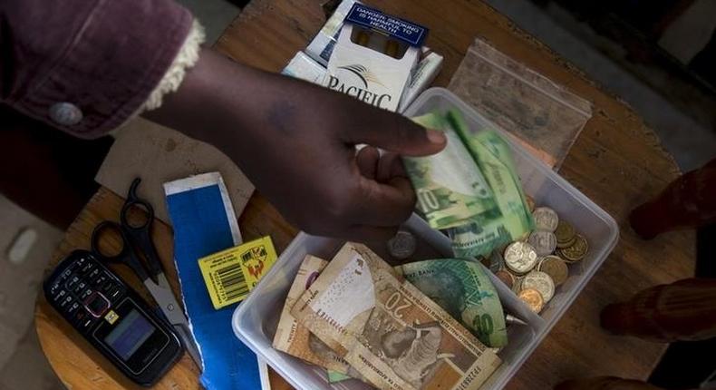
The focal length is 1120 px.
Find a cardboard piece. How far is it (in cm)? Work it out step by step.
Location: (165, 165)
Opposite edges: (109, 154), (252, 185)
Span in the image = sqrt((252 - 109)^2 + (185 - 154)^2) = 146 px
Physical span ≈ 10.7 cm
Depth = focal length * physical span / span in the image = 1120 * 10.7 / 146 = 82.1 cm
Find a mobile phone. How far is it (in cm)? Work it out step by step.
Location: (113, 317)
Opposite edges: (57, 267), (168, 368)
Span in the image = sqrt((168 - 57)^2 + (368 - 267)^2) = 150 px
Physical span ≈ 10.5 cm
Depth = focal length * physical span / span in the image = 1120 * 10.5 / 150 = 78.4 cm
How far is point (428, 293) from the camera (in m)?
0.813
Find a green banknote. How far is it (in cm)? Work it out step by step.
Location: (504, 197)
Opposite edges: (488, 255), (495, 131)
Span in the image = sqrt((495 - 488)^2 + (255 - 131)^2) = 124 px
Physical span ≈ 8.4 cm
Depth = focal length * physical span / span in the image = 1120 * 8.4 / 124 = 75.9 cm
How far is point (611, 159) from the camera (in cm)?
83.8
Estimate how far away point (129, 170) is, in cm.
81.5
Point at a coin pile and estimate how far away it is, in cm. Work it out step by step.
Location: (539, 258)
Opposite edges: (515, 293), (566, 221)
Span in the image = sqrt((566 - 515)^2 + (293 - 221)^2) = 88 px
Physical span ≈ 6.4 cm
Depth = focal length * physical span / span in the image = 1120 * 6.4 / 88 = 81.5 cm
